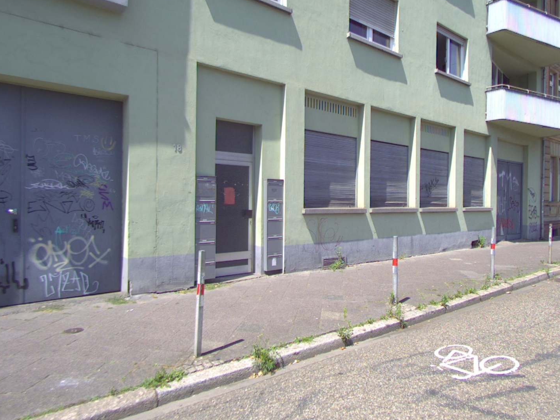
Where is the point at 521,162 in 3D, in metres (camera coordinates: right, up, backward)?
(9.21, 1.73, -14.34)

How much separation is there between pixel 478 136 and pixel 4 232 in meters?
12.4

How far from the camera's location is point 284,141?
24.4ft

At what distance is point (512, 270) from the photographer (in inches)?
314

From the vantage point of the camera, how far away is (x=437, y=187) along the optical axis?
10972mm

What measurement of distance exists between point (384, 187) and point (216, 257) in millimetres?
4693

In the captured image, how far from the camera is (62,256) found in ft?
18.1

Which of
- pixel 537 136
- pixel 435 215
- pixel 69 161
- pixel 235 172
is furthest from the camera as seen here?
pixel 537 136

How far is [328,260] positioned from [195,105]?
157 inches

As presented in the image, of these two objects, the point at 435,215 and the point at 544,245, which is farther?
the point at 544,245

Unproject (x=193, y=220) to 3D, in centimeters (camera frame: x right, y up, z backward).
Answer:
(-138, -16, -633)

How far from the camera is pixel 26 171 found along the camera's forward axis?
17.1 feet

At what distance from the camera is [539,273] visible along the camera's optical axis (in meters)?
7.68

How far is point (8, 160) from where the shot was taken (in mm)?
5096

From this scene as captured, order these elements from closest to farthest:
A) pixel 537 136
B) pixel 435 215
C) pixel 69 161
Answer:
1. pixel 69 161
2. pixel 435 215
3. pixel 537 136

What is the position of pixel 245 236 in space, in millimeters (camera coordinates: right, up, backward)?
(-634, -467, -7337)

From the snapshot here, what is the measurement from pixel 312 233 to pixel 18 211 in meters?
4.87

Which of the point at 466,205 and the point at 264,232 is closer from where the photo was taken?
the point at 264,232

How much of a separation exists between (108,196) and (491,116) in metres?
11.5

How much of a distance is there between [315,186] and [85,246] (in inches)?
174

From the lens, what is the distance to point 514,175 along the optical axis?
45.7 feet

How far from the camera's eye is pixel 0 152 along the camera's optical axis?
5.07 meters

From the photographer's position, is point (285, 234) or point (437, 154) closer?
point (285, 234)
